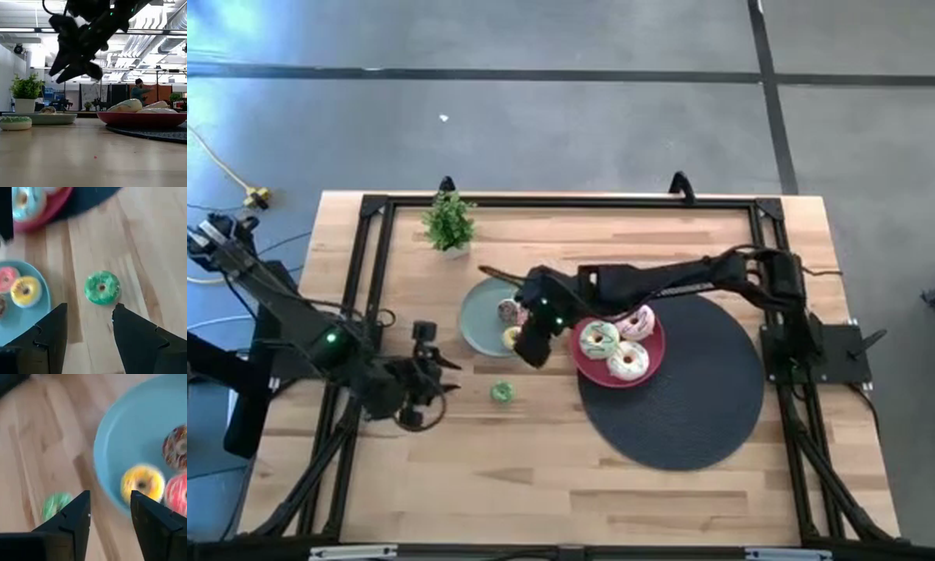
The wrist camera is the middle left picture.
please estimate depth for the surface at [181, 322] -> 21.5 cm
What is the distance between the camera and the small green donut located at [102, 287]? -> 23.9 cm
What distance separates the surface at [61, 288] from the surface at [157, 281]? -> 13.5 cm
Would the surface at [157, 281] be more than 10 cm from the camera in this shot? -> yes
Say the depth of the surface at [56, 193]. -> 33.7 cm
